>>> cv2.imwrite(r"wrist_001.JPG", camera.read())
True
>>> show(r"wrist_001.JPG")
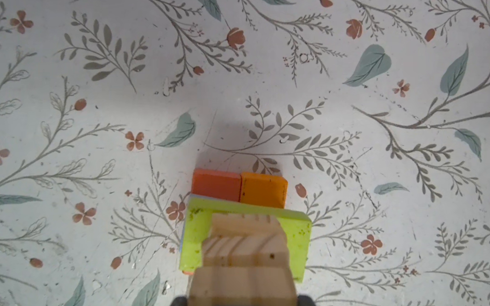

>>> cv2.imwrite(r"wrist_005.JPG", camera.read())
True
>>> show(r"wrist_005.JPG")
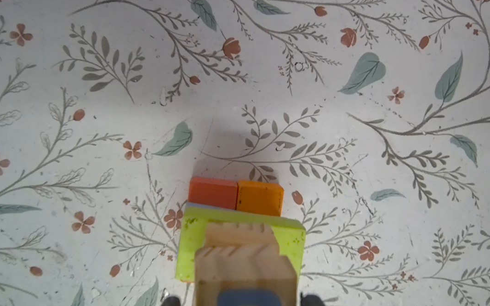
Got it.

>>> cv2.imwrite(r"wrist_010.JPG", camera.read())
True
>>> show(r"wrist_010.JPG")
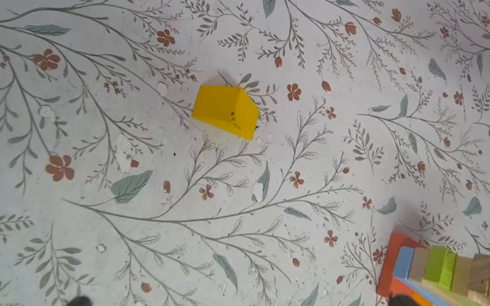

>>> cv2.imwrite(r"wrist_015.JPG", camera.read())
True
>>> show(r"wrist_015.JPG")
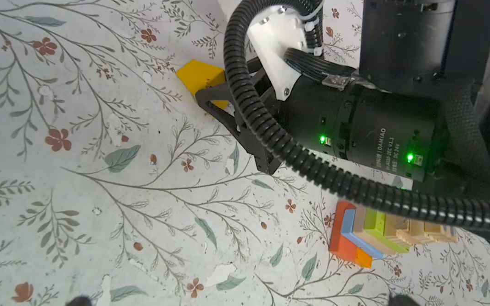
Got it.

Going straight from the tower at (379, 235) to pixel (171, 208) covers 22 cm.
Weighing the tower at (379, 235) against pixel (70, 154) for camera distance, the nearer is pixel (70, 154).
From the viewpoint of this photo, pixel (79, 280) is 24 cm away.
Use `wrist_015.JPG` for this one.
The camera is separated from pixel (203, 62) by 31 cm.
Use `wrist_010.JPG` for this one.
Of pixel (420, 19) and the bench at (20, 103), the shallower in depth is the bench at (20, 103).
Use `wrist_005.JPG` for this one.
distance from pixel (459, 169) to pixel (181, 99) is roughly 20 cm
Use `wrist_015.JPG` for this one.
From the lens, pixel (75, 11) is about 28 cm away.
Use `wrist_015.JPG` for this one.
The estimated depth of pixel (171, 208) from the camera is 29 cm.
